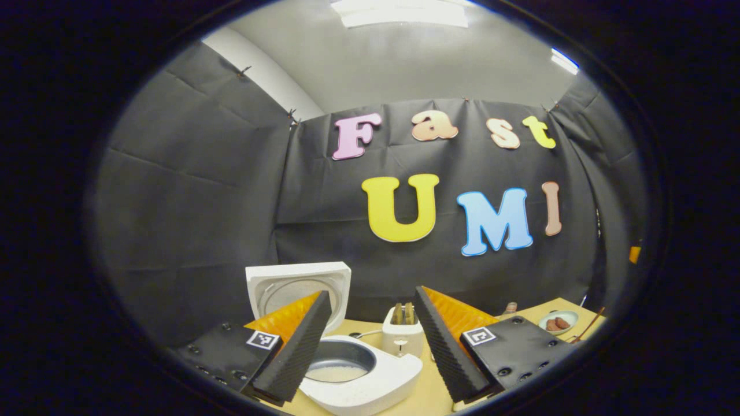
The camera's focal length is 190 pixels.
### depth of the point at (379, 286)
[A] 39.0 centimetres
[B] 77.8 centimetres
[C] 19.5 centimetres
[B] 77.8 centimetres

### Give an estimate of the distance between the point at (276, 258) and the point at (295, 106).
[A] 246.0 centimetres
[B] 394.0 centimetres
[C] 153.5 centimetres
[A] 246.0 centimetres

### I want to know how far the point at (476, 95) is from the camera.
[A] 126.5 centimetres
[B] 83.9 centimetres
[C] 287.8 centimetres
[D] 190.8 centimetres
[D] 190.8 centimetres

